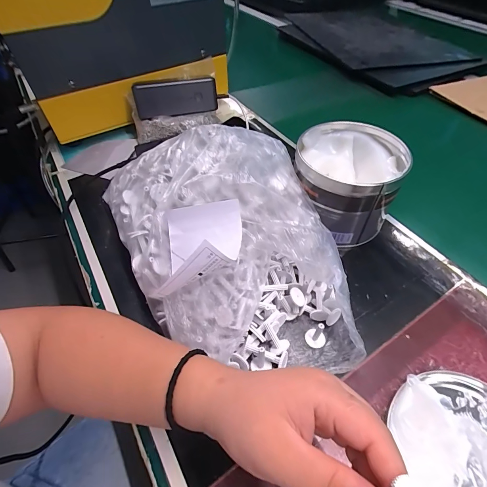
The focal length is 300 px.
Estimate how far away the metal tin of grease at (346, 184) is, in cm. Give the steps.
Edge pixels: (348, 120), (348, 248)
True size ≈ 16.4 cm
Apparent size = 248 − 120 = 128 px
Depth = focal length × true size / apparent size = 300 × 16.4 / 128 = 38.4 cm
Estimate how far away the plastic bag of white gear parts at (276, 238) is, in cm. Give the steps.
Edge pixels: (218, 125), (337, 375)
True size ≈ 28.5 cm
Apparent size = √((337 − 218)² + (375 − 125)²) = 277 px
Depth = focal length × true size / apparent size = 300 × 28.5 / 277 = 30.9 cm
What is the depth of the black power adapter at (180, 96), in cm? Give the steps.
Edge pixels: (134, 102), (216, 92)
True size ≈ 13.3 cm
Apparent size = √((216 − 134)² + (102 − 92)²) = 83 px
Depth = focal length × true size / apparent size = 300 × 13.3 / 83 = 48.1 cm
